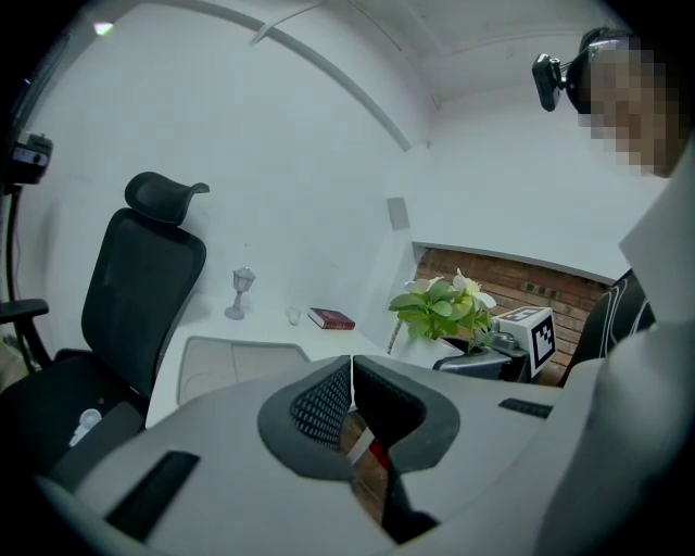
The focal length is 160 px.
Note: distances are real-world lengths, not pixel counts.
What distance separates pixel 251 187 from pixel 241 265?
34.0cm

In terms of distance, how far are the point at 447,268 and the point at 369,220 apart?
60.2 cm

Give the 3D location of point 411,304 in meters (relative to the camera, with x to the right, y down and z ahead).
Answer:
(0.066, 0.029, 0.167)

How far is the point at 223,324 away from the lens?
44.6 centimetres

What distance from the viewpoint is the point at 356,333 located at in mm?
860

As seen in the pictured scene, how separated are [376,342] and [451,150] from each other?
1.574 metres

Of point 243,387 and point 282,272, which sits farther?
point 282,272

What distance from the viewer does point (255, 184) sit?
1.938ft

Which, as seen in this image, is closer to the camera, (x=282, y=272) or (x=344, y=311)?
(x=282, y=272)

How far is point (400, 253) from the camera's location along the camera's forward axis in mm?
1056

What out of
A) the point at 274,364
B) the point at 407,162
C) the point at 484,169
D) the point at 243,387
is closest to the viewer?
the point at 243,387

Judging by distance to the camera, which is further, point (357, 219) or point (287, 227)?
point (357, 219)

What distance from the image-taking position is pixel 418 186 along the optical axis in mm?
1014

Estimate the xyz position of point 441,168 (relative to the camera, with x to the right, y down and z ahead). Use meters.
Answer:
(0.690, -0.813, 1.001)

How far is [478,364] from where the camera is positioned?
0.118 m

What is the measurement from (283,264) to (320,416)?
0.755m

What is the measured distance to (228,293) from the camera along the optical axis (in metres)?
0.622

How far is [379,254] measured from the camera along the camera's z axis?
3.662ft

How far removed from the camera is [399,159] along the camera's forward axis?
1.045m

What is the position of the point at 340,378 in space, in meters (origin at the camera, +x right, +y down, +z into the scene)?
(-0.005, 0.059, 0.087)

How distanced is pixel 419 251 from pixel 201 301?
50.54 inches

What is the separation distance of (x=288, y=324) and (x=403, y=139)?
1.437m

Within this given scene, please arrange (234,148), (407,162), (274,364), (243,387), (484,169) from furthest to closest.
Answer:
1. (407,162)
2. (484,169)
3. (234,148)
4. (274,364)
5. (243,387)
